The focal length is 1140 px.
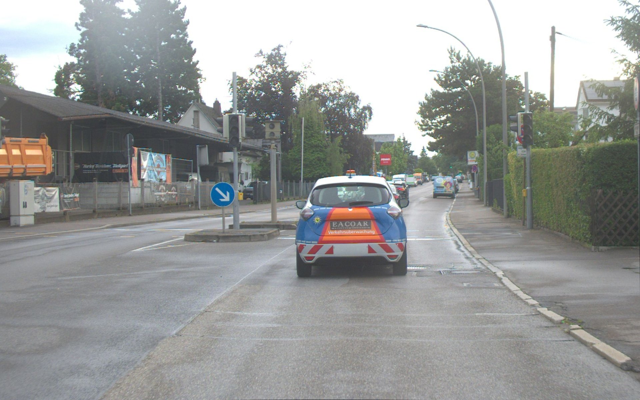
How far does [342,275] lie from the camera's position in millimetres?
16806

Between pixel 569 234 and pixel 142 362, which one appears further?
pixel 569 234

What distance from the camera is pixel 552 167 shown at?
29.1 m

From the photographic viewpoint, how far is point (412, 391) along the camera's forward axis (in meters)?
8.06

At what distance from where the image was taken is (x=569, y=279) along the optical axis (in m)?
16.0

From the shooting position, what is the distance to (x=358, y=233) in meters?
16.6

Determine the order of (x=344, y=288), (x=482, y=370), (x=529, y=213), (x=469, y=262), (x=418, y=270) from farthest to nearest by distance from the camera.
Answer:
(x=529, y=213)
(x=469, y=262)
(x=418, y=270)
(x=344, y=288)
(x=482, y=370)

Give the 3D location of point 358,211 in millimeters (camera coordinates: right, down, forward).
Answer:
(590, 227, 16614)

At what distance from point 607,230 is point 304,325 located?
35.8 feet

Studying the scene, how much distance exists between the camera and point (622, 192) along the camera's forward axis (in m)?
21.0

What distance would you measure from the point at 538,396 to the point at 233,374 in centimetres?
236

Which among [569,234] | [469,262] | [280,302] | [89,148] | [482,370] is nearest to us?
[482,370]

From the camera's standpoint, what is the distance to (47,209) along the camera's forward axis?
120 ft

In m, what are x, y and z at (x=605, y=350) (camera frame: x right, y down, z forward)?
(2.50, 1.33, 9.92)

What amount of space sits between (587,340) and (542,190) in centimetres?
2125

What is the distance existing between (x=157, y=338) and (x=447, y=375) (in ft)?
9.74

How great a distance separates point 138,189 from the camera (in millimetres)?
50371

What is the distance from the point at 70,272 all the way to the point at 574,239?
11.6 meters

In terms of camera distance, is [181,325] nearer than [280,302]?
Yes

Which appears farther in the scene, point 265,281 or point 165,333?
point 265,281

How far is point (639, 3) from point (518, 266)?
15.0 metres

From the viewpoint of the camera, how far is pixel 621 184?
70.7ft

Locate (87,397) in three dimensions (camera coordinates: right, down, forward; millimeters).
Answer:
(-1577, 1367, 7816)
